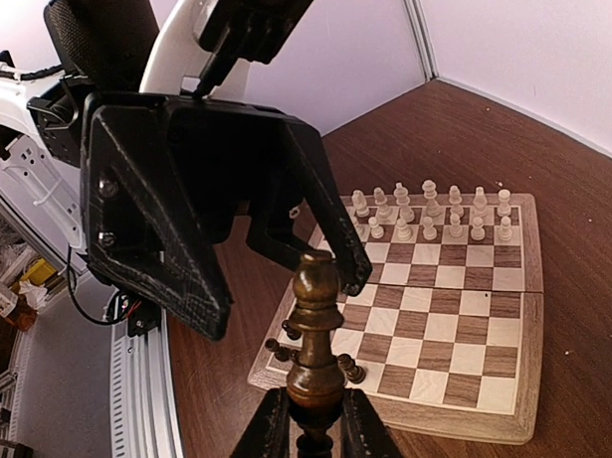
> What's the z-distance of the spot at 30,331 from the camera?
Looks like 65.1cm.
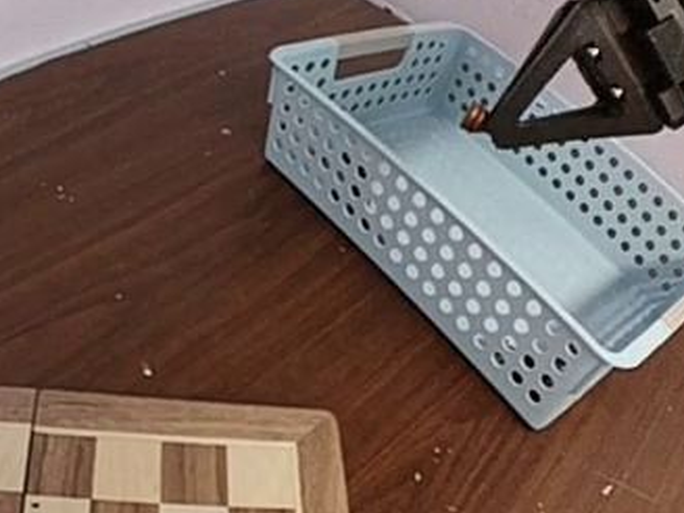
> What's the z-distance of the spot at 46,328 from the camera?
Looks like 35.1cm.
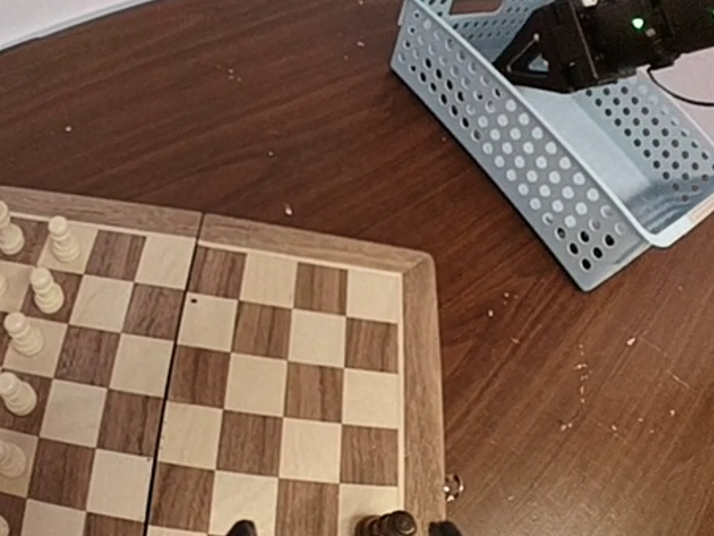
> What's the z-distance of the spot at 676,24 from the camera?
Looks like 28.4cm.
